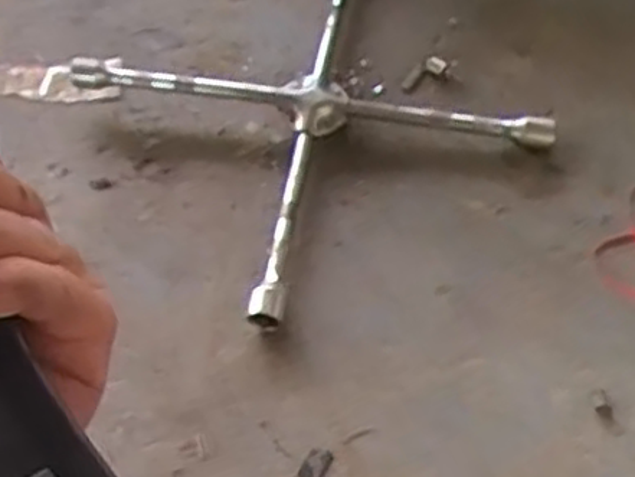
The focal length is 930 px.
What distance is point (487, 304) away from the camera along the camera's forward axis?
0.77 m

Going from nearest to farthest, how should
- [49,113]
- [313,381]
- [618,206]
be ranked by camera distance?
[313,381]
[618,206]
[49,113]

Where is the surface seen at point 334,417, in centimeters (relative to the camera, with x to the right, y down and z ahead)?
(1.4, 13.8, 71.9)

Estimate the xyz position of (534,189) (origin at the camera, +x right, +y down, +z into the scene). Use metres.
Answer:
(0.197, -0.044, 0.830)

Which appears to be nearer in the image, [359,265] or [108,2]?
[359,265]

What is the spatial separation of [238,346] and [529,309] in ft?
0.79

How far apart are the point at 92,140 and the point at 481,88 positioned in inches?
14.58

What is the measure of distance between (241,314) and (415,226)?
16.8 cm

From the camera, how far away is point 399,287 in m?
0.77

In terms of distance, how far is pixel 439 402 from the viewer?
73.0 cm

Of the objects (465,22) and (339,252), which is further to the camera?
(465,22)

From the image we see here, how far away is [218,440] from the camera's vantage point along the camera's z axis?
2.354ft

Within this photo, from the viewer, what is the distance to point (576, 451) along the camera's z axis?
2.304 ft

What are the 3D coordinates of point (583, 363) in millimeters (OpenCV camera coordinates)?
(214, 101, 736)

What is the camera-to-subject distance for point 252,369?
741mm

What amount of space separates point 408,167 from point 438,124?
5.1cm

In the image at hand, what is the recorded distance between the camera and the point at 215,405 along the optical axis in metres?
0.73

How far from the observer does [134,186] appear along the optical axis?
84.8cm

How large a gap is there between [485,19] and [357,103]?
0.18m

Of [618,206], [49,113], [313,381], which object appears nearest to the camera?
[313,381]

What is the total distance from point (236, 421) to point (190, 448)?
4.0cm

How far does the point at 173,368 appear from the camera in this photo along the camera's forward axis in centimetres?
74.3

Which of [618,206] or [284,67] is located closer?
[618,206]
